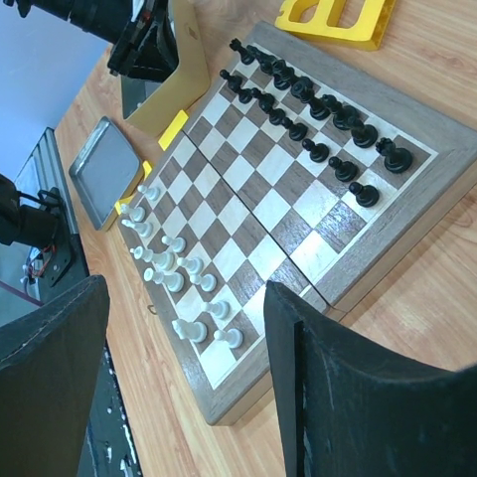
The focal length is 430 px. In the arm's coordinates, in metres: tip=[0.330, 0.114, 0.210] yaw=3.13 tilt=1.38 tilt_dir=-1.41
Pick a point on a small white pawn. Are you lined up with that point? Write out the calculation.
Small white pawn: at (192, 332)
Where the gripper would land if lowered straight down: (394, 356)
Offset right in the picture ≈ -0.155 m
Offset up in the picture ≈ 0.035 m
Picture right, in the arm's axes = (cos(yaw), sin(yaw)) = (cos(3.13), sin(3.13)) = (-1.000, 0.012)
Picture up, in the arm's axes = (-sin(yaw), cos(yaw)) = (-0.012, -1.000)
Move = offset right · picture right + offset up · picture up = -0.155 · (-1.000, 0.012) + 0.035 · (-0.012, -1.000) = (0.155, -0.037) m
New position = tip + move = (0.330, 0.114) + (0.155, -0.037) = (0.485, 0.077) m
Distance to move = √(0.155² + (-0.037)²) = 0.159 m
Lined up (within 0.02 m)? 0.159 ≥ 0.02, so no
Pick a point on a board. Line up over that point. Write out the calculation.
Board: at (341, 240)
Where the gripper would land if lowered straight down: (394, 356)
Offset right in the picture ≈ -0.013 m
Offset up in the picture ≈ 0.080 m
Picture right, in the arm's axes = (cos(yaw), sin(yaw)) = (cos(3.13), sin(3.13)) = (-1.000, 0.012)
Picture up, in the arm's axes = (-sin(yaw), cos(yaw)) = (-0.012, -1.000)
Move = offset right · picture right + offset up · picture up = -0.013 · (-1.000, 0.012) + 0.080 · (-0.012, -1.000) = (0.012, -0.080) m
New position = tip + move = (0.330, 0.114) + (0.012, -0.080) = (0.342, 0.034) m
Distance to move = √(0.012² + (-0.080)²) = 0.081 m
Lined up before the move (within 0.02 m)? 0.081 ≥ 0.02, so no
